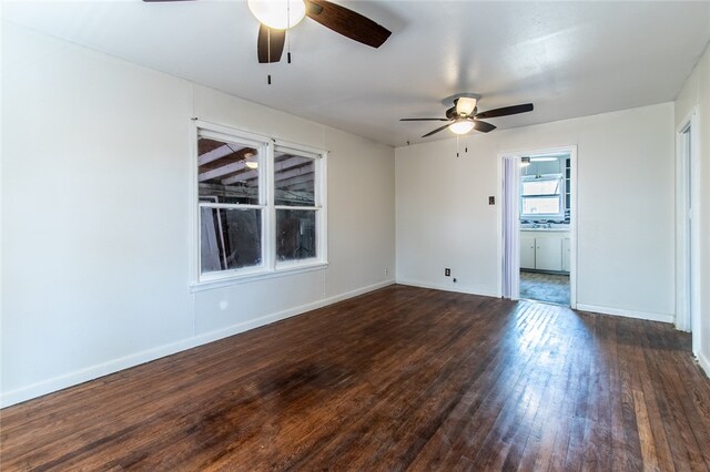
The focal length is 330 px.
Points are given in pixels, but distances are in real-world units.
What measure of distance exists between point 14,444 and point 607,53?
195 inches

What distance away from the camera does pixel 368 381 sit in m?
2.62

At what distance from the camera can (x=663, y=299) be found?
13.2ft

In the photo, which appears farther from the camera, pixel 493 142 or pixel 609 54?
pixel 493 142

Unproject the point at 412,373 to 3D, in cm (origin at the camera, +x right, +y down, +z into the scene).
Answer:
(47, 115, 274)

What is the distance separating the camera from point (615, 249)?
4.30m

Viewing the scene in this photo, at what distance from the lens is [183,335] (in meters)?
3.27

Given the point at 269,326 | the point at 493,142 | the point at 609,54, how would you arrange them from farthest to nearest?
1. the point at 493,142
2. the point at 269,326
3. the point at 609,54

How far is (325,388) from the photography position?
252 cm

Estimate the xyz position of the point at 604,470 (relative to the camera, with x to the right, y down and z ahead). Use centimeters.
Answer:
(127, 119, 168)

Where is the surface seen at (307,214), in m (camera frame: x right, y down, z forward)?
(-0.67, -0.31, 4.68)

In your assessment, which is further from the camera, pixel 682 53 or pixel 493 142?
pixel 493 142

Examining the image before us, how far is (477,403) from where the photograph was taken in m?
2.29

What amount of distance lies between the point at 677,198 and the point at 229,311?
17.5 feet

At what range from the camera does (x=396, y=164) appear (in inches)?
249

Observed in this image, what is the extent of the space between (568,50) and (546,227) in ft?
18.2

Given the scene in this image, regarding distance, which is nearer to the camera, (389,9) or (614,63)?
(389,9)

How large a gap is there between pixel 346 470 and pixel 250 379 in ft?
4.17

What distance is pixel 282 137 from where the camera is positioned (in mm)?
4168

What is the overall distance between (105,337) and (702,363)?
5002 millimetres

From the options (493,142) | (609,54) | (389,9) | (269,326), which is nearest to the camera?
(389,9)

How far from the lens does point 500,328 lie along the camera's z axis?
3.81m

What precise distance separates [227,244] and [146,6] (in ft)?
7.35
